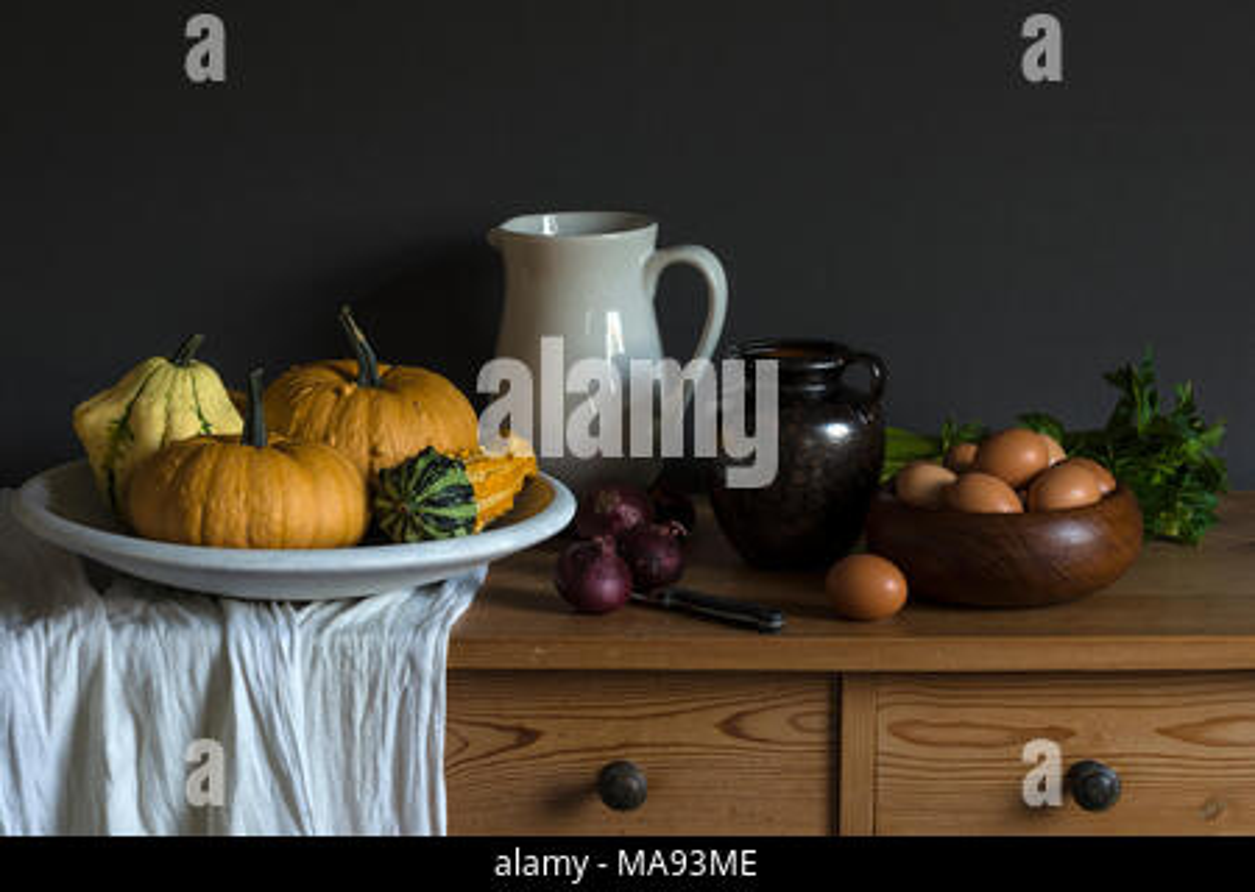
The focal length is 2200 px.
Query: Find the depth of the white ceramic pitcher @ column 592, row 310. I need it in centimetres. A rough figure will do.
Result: 177 centimetres.
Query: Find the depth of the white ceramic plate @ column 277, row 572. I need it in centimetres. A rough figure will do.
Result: 150 centimetres.
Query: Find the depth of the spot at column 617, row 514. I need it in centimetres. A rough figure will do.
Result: 170 centimetres.
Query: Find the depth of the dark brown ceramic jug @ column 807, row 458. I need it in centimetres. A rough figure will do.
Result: 164 centimetres.
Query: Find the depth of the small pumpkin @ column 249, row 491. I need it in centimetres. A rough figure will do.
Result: 150 centimetres.
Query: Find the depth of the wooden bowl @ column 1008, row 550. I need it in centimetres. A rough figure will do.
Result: 154 centimetres.
